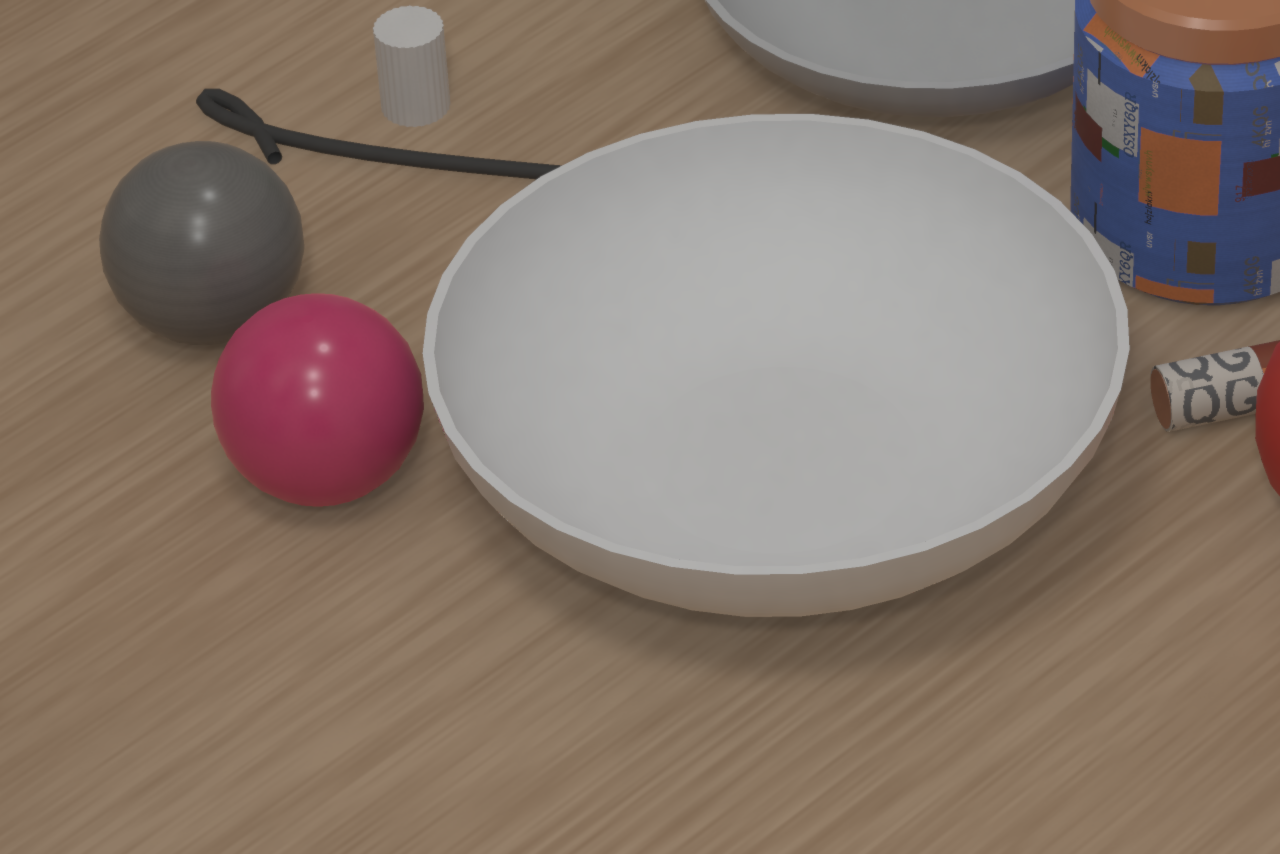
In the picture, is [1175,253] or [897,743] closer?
[897,743]

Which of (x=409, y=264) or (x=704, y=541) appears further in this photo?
(x=409, y=264)

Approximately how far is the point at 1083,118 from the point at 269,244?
226 mm

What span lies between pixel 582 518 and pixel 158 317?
0.14 metres

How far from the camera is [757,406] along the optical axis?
1.25 m

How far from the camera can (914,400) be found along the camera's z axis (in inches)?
49.32

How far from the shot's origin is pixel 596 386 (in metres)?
1.26

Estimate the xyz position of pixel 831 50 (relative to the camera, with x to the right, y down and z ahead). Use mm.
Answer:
(57, -112, 1372)

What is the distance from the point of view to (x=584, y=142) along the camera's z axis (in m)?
1.35

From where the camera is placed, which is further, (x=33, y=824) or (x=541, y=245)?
(x=541, y=245)

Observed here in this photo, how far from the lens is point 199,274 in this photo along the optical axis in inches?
49.31

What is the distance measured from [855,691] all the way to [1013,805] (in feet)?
0.18

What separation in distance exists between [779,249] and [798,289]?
1.3cm

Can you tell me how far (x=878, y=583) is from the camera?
114.8 cm

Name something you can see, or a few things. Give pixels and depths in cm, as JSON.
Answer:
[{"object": "cap", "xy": [412, 66], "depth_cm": 134.6}]

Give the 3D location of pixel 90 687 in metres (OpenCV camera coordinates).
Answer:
(-0.142, 0.067, 1.191)

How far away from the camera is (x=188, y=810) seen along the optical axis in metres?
1.16

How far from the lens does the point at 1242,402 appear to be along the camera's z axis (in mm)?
1237
